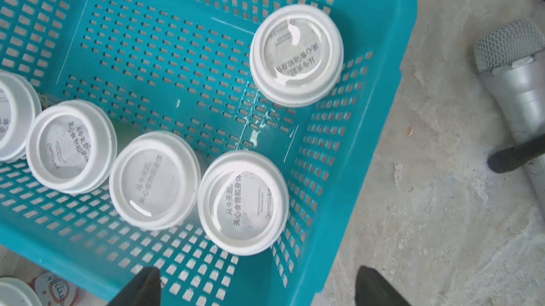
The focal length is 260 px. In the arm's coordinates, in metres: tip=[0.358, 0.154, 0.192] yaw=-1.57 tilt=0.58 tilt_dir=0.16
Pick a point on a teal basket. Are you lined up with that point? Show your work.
Teal basket: at (392, 52)
Where the gripper would land: (273, 217)
Gap right in the image ≈ 0.077 m
Gap up in the image ≈ 0.102 m
Image right, in the arm's axes = (cos(yaw), sin(yaw)) = (cos(-1.57), sin(-1.57)) = (0.001, -1.000)
Image up, in the arm's axes = (-sin(yaw), cos(yaw)) = (1.000, 0.001)
Move = gap right · image right + gap up · image up = 0.077 · (0.001, -1.000) + 0.102 · (1.000, 0.001) = (0.102, -0.077) m
Target = tip + move = (0.358, 0.154) + (0.102, -0.077) = (0.460, 0.077) m
Distance to move = √(0.102² + (-0.077)²) = 0.128 m
Lined up (within 0.02 m)? 0.128 ≥ 0.02, so no
